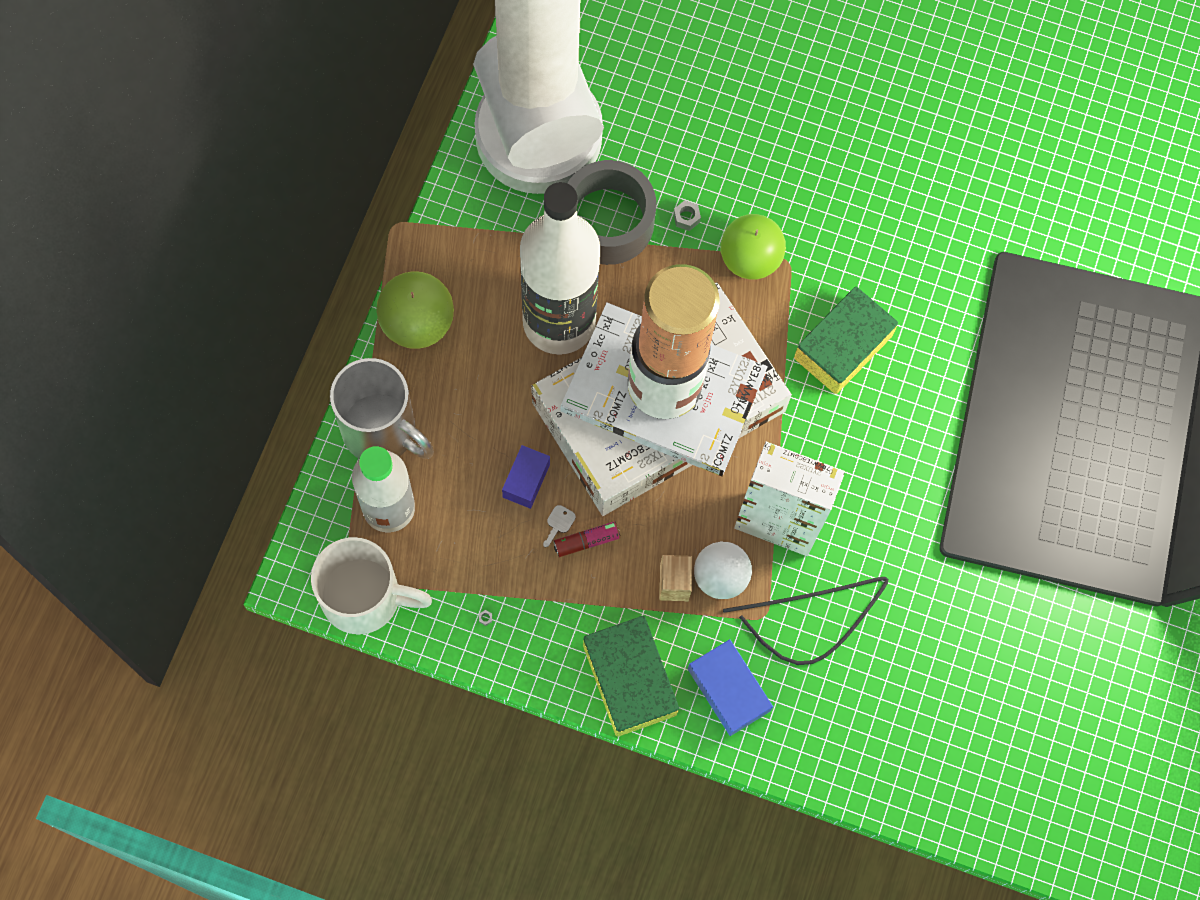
is point x=960, y=890 nearer to camera compared to the ball at x=722, y=570
(Y/N) Answer: N
In this picture, how far from the camera is point x=625, y=371? Reply in plain English. Answer: The camera's distance to point x=625, y=371 comes out to 1.93 metres.
Tell me how far into the scene the block at x=526, y=476 sits, measured from the camera. Reply in plain English. Answer: The depth of the block at x=526, y=476 is 1.94 metres.
Does the bottle at x=559, y=274 appear closer to the camera than point x=459, y=750 in this picture? (Y/N) Answer: Y
Estimate depth: point x=784, y=239. Reply in plain English. Answer: The camera is separated from point x=784, y=239 by 2.01 metres.
For this image, determine the depth of point x=1081, y=299. Reply in plain English. Answer: Point x=1081, y=299 sits 2.03 metres from the camera.
